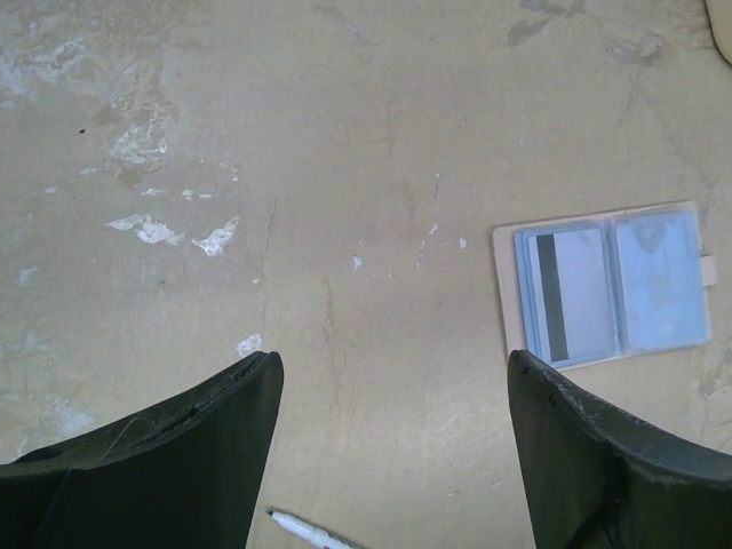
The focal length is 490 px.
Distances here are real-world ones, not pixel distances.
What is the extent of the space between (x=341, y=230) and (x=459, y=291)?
87 millimetres

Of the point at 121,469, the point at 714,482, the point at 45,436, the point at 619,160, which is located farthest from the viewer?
the point at 619,160

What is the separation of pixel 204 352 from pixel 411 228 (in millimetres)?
151

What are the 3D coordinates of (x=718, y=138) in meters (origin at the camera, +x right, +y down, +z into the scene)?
(0.263, -0.101, 0.339)

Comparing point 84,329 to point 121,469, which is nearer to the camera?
point 121,469

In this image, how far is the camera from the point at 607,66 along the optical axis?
0.33 meters

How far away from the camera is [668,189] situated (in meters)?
0.34

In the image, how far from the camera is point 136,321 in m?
0.31

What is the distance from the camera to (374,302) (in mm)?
320

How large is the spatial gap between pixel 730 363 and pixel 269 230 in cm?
34.7

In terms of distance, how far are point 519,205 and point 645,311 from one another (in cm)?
11.6

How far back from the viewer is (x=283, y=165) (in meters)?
0.32

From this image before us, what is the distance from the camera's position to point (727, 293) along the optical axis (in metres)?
0.34

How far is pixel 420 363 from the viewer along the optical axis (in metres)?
0.32

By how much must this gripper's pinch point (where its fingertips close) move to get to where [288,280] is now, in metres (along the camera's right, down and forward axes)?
(-0.056, -0.022, 0.168)

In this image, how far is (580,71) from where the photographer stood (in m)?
0.33

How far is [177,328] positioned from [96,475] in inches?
10.15

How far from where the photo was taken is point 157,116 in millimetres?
310

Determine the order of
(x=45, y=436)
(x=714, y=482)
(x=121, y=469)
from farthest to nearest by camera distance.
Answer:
(x=45, y=436), (x=121, y=469), (x=714, y=482)

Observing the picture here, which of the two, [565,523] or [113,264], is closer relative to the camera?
[565,523]

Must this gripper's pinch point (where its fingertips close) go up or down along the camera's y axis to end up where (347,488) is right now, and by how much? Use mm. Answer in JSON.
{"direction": "down", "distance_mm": 112}

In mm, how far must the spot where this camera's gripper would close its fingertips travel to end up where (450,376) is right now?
187

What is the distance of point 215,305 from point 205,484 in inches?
8.85

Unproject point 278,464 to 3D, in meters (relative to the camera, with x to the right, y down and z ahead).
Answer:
(-0.054, 0.120, 0.316)

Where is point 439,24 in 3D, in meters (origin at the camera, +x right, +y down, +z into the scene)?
(0.049, -0.166, 0.323)

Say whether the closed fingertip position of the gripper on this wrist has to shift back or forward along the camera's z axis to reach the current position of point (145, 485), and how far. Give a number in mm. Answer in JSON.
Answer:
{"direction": "back", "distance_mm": 71}

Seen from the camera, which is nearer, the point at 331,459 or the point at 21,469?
the point at 21,469
